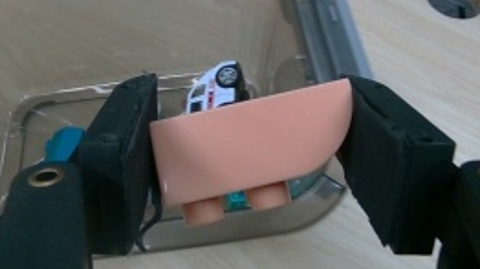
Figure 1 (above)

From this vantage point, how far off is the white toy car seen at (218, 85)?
~10.3 inches
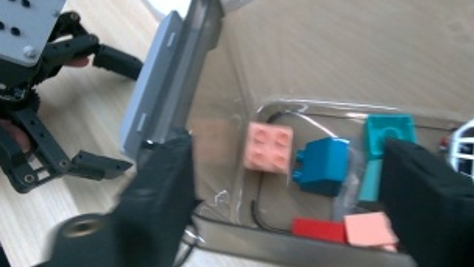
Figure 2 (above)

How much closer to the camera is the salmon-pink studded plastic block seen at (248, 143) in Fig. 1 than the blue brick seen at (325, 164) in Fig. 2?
5.4 inches
